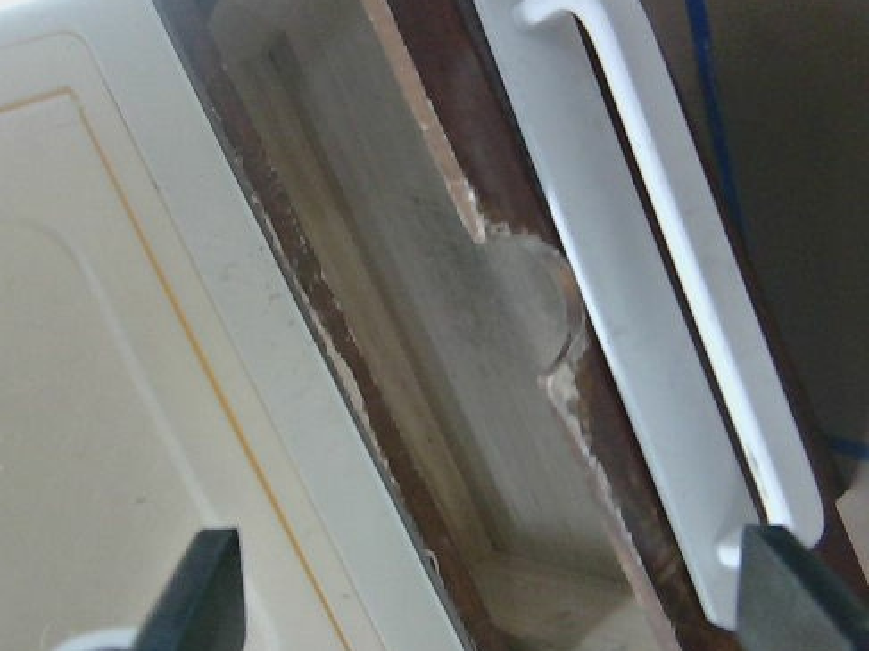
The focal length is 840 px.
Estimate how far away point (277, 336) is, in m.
0.306
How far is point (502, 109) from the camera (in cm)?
21.7
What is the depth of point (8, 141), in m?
0.277
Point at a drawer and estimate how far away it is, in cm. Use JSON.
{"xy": [511, 528], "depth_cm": 41.4}
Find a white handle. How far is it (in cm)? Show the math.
Pixel: (523, 2)
Opposite edges: (581, 290), (725, 237)
Apparent size = sqrt((725 - 581)**2 + (290 - 237)**2) = 153 px
Real size ~ 3.8 cm
Distance = focal length * real size / apparent size = 840 * 3.8 / 153 = 20.9 cm
